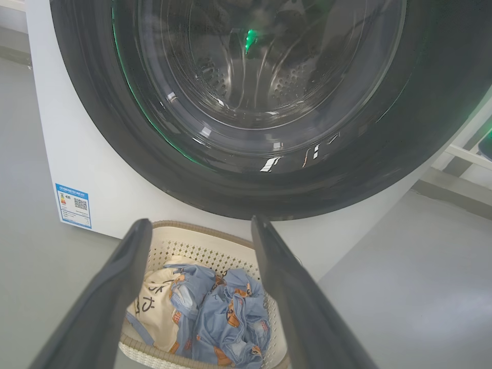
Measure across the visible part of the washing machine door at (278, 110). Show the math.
Actual size ≈ 46.7 cm
Endpoints: (86, 110), (472, 110)
Apparent size = 472 − 86 = 386 px
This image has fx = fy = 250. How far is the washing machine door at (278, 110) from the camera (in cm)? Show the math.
Distance = focal length × actual size / apparent size = 250 × 46.7 / 386 = 30.2 cm
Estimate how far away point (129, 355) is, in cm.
39.2
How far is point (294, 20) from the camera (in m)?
0.30
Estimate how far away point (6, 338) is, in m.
0.40
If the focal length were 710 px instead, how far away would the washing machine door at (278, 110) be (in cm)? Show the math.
Distance = focal length × actual size / apparent size = 710 × 46.7 / 386 = 85.9 cm
